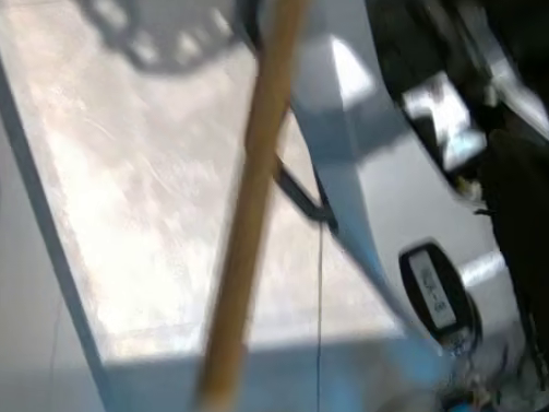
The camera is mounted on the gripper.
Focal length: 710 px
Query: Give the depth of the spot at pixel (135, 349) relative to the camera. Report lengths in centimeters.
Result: 117.3 cm
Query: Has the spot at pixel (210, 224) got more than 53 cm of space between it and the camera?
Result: Yes
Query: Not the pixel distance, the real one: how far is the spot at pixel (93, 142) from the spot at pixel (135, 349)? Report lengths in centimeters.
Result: 42.9 cm
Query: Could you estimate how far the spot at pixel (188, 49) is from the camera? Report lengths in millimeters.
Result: 825 mm
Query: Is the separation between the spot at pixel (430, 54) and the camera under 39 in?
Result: Yes
